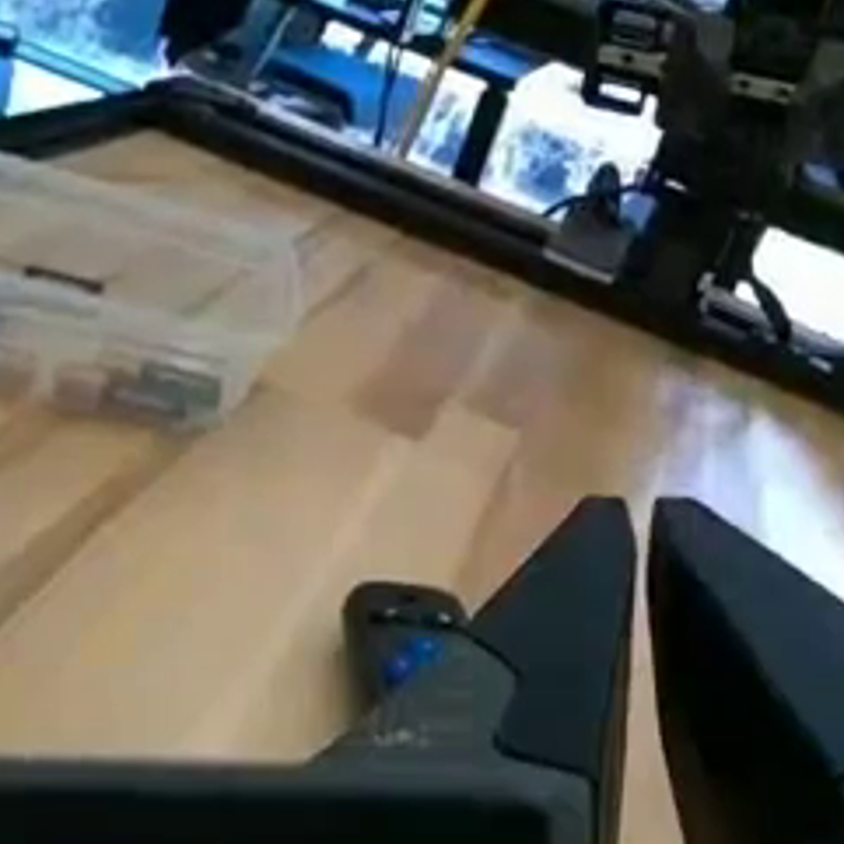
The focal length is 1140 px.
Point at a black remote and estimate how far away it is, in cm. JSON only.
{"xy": [400, 618], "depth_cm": 34.9}
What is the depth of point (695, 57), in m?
0.560
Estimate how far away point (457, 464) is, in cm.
49.0
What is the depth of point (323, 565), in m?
0.392
